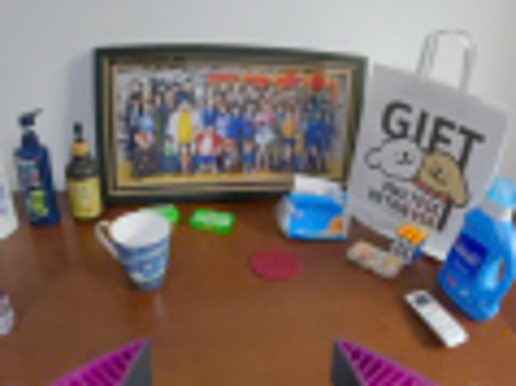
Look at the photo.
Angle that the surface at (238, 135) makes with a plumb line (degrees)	11
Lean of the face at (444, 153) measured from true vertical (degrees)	2
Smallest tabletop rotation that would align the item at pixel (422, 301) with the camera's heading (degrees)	22
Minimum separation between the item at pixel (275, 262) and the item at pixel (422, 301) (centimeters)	19.6
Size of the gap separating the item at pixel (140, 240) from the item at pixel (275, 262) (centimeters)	15.4
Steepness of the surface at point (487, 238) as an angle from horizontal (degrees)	89
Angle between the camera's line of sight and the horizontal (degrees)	28
